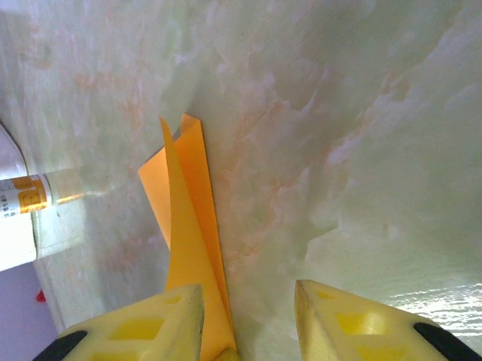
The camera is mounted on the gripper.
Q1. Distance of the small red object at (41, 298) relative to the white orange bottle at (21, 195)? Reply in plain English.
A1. It comes to 16.0 in.

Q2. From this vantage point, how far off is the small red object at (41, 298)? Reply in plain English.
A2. 25.9 in.

